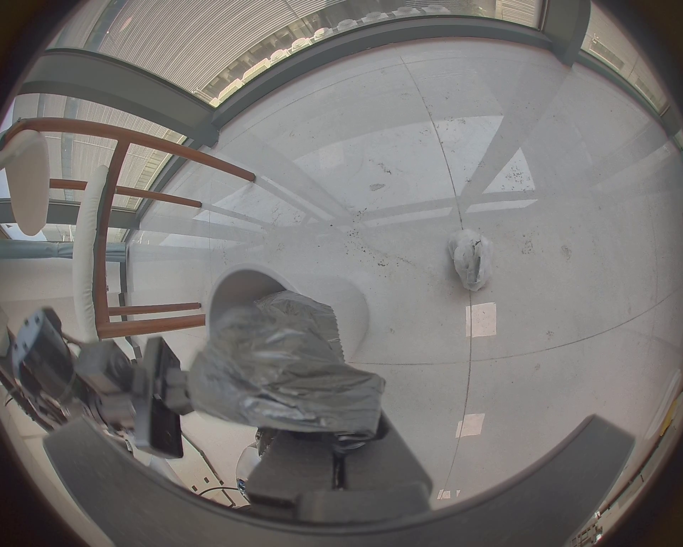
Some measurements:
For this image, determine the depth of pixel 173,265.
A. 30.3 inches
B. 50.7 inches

A. 30.3 inches

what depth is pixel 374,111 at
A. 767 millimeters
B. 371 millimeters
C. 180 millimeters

B. 371 millimeters

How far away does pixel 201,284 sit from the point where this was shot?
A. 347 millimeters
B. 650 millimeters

B. 650 millimeters

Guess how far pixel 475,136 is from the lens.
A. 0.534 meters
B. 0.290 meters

B. 0.290 meters

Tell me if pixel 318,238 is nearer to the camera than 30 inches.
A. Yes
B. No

A. Yes

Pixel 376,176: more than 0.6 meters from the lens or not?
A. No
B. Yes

A. No

